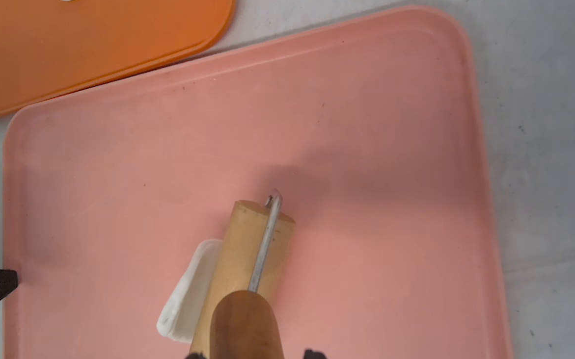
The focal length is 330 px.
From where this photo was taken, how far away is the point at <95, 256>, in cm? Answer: It's roughly 25.9 cm from the lens.
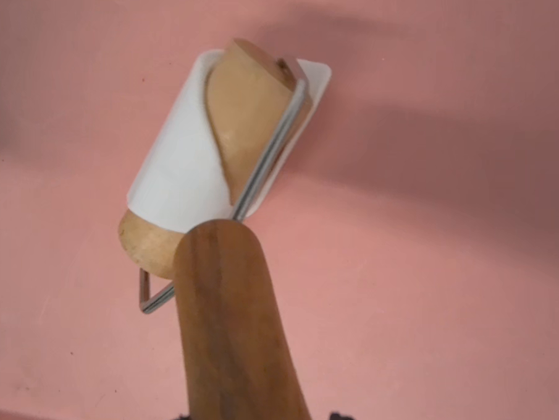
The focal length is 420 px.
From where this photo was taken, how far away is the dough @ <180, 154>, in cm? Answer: It's roughly 15.1 cm from the lens.
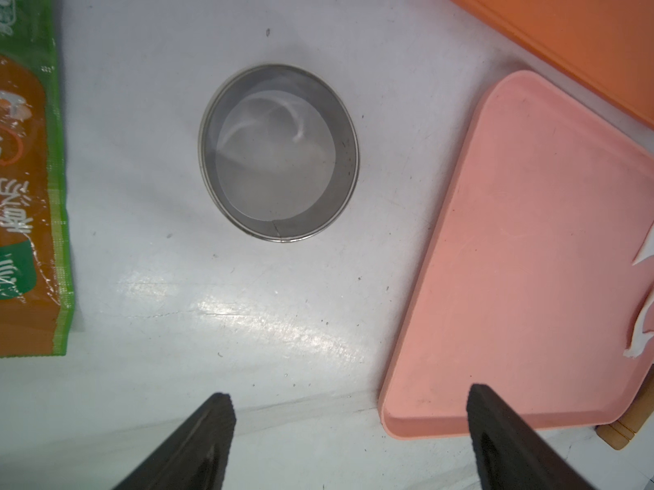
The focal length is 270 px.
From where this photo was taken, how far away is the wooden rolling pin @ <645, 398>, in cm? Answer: It's roughly 35.7 cm from the lens.
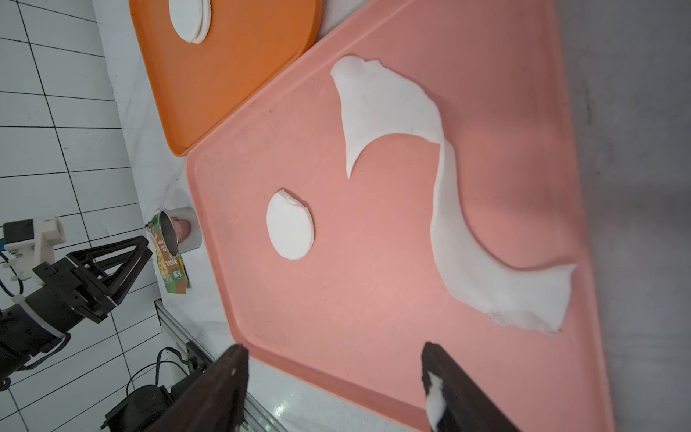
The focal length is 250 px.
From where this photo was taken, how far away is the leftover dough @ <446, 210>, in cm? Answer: It's roughly 15.2 cm from the lens.
